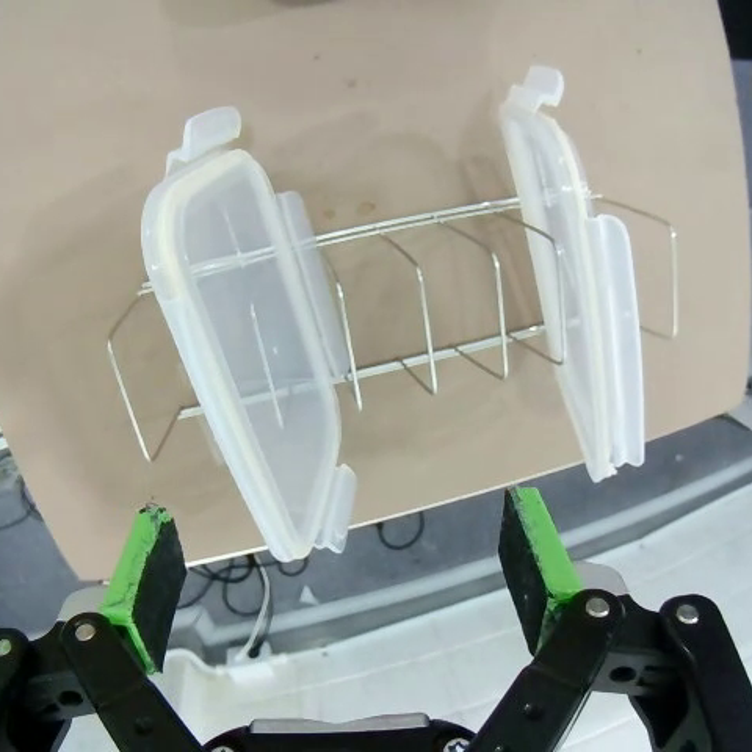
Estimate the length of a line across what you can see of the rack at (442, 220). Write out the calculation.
True span ≈ 9.6 cm
Opposite edges: (427, 214), (456, 356)
Apparent span = √((456 - 427)² + (356 - 214)²) = 145 px
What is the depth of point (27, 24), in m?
0.26
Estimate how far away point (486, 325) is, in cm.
37.4
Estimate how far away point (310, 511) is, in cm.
28.7
